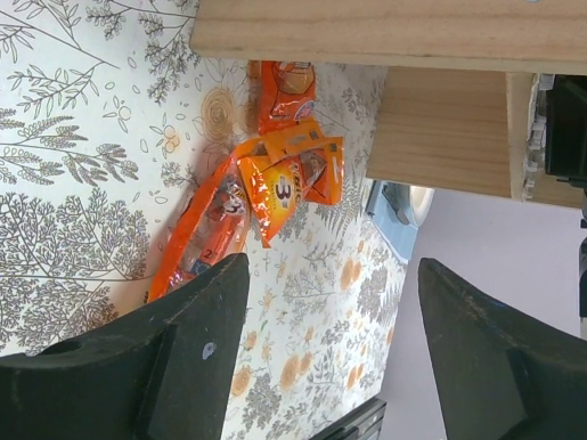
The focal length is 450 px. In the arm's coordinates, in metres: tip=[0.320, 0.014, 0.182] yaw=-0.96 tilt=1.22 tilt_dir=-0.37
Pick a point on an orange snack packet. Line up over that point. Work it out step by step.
Orange snack packet: at (288, 81)
Where the gripper would land: (17, 203)
Error right in the image ~ 0.213 m
Error up in the image ~ 0.049 m
Image right, in the arm's axes = (cos(yaw), sin(yaw)) = (cos(-0.96), sin(-0.96)) = (0.574, -0.819)
Image up, in the arm's axes = (-sin(yaw), cos(yaw)) = (0.819, 0.574)
Move = error right * image right + error up * image up = 0.213 * (0.574, -0.819) + 0.049 * (0.819, 0.574) = (0.162, -0.146) m
Target = tip + move = (0.320, 0.014) + (0.162, -0.146) = (0.482, -0.132) m
Distance to move = sqrt(0.162**2 + (-0.146)**2) = 0.218 m
Lined up before the move (within 0.02 m)? 0.218 >= 0.02, so no
